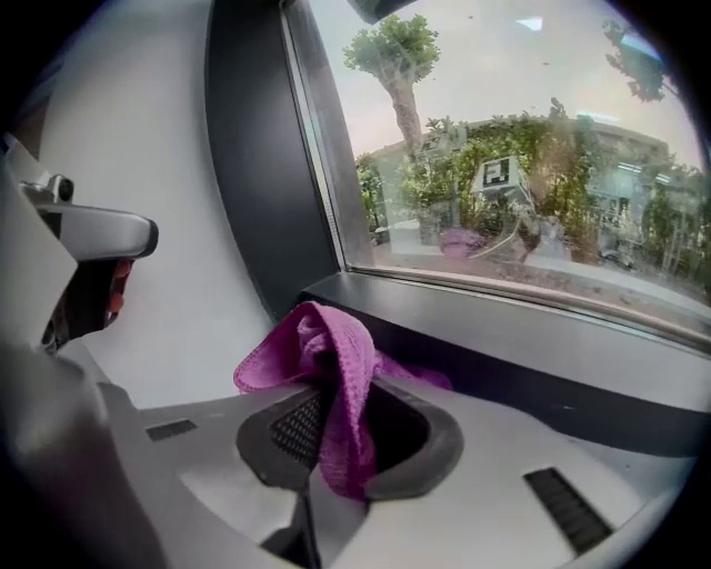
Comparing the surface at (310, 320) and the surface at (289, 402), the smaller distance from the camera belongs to the surface at (289, 402).
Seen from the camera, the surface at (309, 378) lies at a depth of 89 millimeters.
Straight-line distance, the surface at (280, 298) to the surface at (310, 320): 112 millimeters.
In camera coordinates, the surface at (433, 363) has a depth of 107 millimeters.
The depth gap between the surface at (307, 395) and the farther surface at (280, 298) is 121 millimeters.
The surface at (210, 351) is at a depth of 174 millimeters.
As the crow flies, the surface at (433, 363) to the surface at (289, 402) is 96 millimeters.
